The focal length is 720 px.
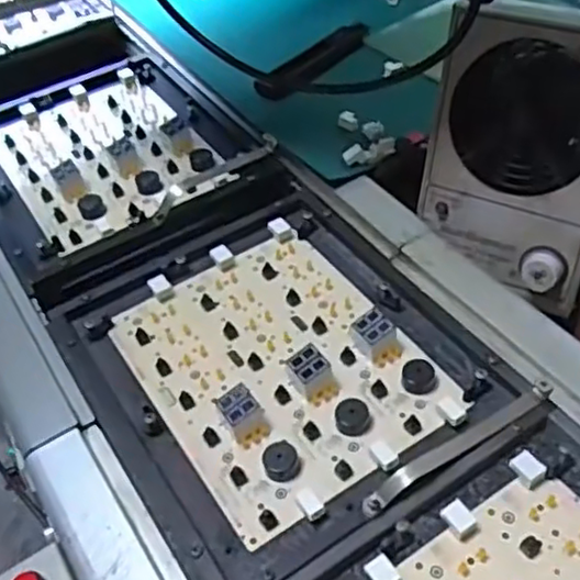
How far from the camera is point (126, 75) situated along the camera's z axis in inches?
30.50

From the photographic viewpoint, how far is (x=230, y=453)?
17.49 inches

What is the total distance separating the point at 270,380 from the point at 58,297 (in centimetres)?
18.8

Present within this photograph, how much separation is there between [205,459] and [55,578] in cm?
10.5

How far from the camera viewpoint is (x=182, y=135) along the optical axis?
0.681 metres

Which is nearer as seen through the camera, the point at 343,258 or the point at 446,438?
the point at 446,438

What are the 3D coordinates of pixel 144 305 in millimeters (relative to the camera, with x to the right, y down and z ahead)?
(-108, 12, 539)

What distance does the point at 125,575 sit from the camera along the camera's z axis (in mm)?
390

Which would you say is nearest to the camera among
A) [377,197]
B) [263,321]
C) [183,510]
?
[183,510]

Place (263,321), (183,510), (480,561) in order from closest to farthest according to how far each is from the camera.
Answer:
(480,561)
(183,510)
(263,321)

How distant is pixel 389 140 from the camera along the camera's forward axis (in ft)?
2.079

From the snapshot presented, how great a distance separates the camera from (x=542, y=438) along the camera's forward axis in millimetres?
423

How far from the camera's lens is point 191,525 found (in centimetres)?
41.1

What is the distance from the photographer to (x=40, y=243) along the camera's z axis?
593 mm

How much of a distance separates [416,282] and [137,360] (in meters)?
0.207

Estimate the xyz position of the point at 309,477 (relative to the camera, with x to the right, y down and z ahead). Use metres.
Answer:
(0.012, 0.112, 0.425)

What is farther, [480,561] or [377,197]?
[377,197]

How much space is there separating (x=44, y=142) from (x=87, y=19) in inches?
10.32

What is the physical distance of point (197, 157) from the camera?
657mm

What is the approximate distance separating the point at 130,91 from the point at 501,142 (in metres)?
0.399

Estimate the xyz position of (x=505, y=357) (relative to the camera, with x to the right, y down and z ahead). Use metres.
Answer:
(0.142, 0.044, 0.462)

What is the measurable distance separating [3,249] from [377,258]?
0.300 metres
